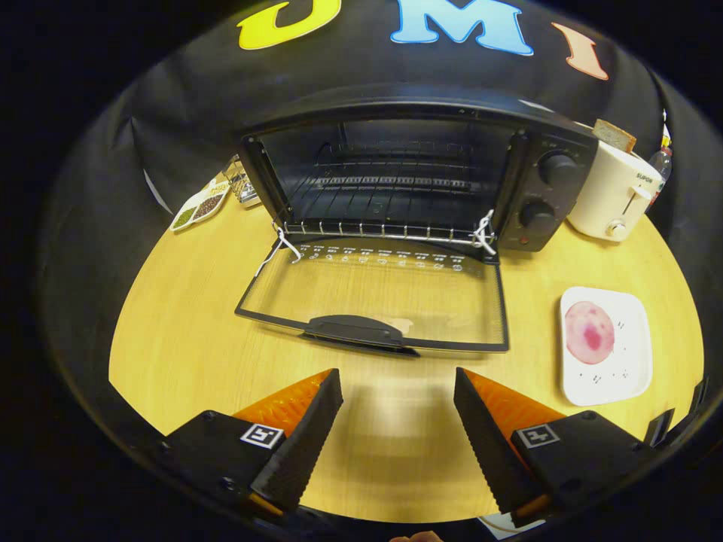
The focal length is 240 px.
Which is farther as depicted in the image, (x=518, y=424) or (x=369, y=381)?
(x=369, y=381)

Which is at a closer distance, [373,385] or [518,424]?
[518,424]

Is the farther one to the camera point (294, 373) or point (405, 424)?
point (294, 373)

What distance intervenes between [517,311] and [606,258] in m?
0.218

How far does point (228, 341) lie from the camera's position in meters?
0.254

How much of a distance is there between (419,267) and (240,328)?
0.237 m

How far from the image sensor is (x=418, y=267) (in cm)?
28.0

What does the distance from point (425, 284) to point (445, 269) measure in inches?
1.35

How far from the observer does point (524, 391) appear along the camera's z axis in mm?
158

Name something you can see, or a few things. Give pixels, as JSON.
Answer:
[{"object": "wire rack", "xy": [385, 226]}, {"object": "cream toaster", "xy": [611, 193]}, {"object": "bottle", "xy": [658, 162]}, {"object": "black toaster oven", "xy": [411, 174]}, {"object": "white square plate", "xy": [611, 377]}]

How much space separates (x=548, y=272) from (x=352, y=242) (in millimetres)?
263

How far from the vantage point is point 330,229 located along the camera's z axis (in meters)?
0.286

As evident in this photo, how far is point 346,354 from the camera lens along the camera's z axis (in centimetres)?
22.6

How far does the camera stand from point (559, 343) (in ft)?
0.591

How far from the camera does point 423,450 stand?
0.458 ft

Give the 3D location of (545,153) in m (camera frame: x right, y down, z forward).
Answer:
(0.146, -0.116, 0.133)

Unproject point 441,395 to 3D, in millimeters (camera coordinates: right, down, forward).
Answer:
(65, 126, 177)

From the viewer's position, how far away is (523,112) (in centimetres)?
11.4
